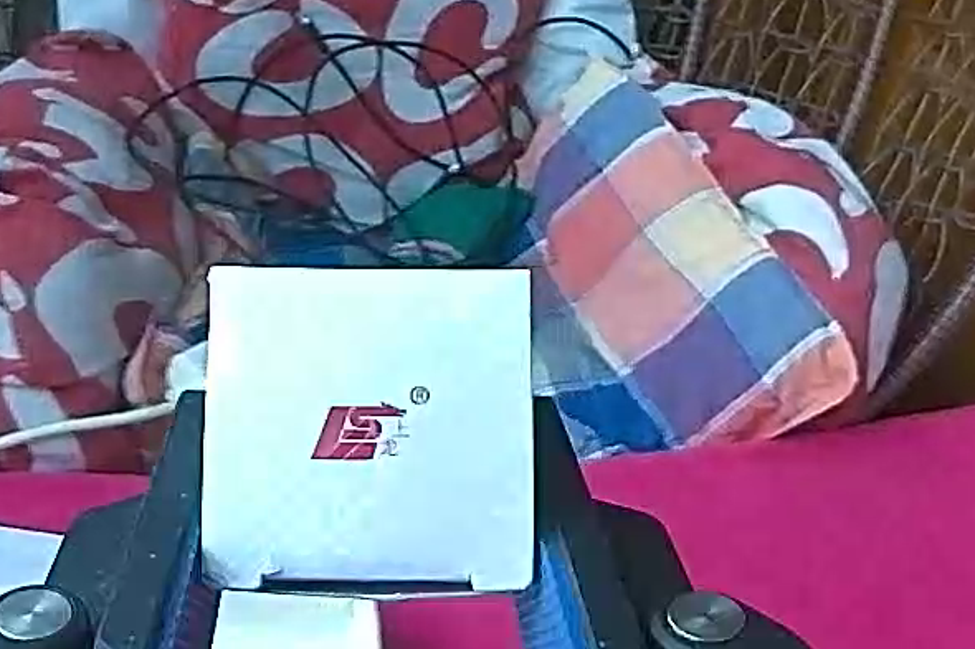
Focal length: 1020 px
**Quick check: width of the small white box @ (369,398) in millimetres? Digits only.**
30

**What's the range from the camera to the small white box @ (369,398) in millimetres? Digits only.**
90

